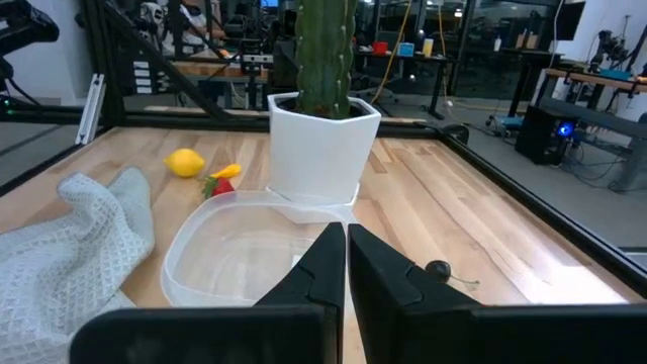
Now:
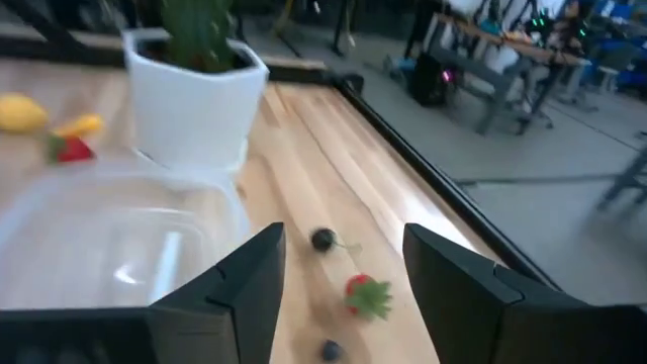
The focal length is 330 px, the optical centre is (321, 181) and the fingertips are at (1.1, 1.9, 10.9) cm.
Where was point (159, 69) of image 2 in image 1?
[294, 116]
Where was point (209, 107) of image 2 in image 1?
[332, 146]
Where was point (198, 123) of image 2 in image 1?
[322, 161]
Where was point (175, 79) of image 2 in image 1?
[306, 124]
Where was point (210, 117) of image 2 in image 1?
[332, 155]
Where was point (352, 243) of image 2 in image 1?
[470, 279]
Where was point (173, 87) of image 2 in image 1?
[304, 130]
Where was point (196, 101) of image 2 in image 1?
[322, 141]
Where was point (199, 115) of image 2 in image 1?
[323, 154]
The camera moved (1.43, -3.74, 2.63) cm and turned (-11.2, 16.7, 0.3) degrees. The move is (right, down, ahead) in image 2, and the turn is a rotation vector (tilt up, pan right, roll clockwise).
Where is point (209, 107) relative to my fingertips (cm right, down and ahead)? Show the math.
In image 1: (332, 146)
Lens distortion: small
Corrected for the turn = (332, 146) rotated by (11.2, -16.7, -0.3) degrees = (232, 76)
Shift in y = 76 - 107 = -31 px
Pixels from centre = 76 - 181 = -105 px
Depth = (focal length · move down - pixels from centre · move ahead) / shift = (330 · (-3.74) - (-105) · 2.63) / (-31) = (-1234.2 - (-276.15)) / (-31) = -958.05 / (-31) = 30.9 cm
Right of the camera = (x - centre x) · depth / focal length = (209 - 321) · 30.9 / 330 = -10.5 cm
Down from the camera = (y - centre y) · depth / focal length = (107 - 181) · 30.9 / 330 = -6.9 cm
From the fingertips = (right, down, depth) - fingertips = (-10.5, -6.9, 30.9) - (1.1, 1.9, 10.9) = (-11.6, -8.8, 20.0) cm
Would the fingertips close on that exact spot? no
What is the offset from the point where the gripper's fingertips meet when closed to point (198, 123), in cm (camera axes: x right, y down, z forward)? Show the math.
In image 1: (322, 161)
Lens distortion: small
Corrected for the turn = (322, 161) rotated by (11.2, -16.7, -0.3) degrees = (221, 92)
Shift in y = 92 - 123 = -31 px
Pixels from centre = 92 - 181 = -89 px
Depth = (focal length · move down - pixels from centre · move ahead) / shift = (330 · (-3.74) - (-89) · 2.63) / (-31) = (-1234.2 - (-234.07)) / (-31) = -1000.13 / (-31) = 32.3 cm
Right of the camera = (x - centre x) · depth / focal length = (198 - 321) · 32.3 / 330 = -12.0 cm
Down from the camera = (y - centre y) · depth / focal length = (123 - 181) · 32.3 / 330 = -5.7 cm
From the fingertips = (right, down, depth) - fingertips = (-12.0, -5.7, 32.3) - (1.1, 1.9, 10.9) = (-13.1, -7.6, 21.4) cm
Would the fingertips close on that exact spot? no
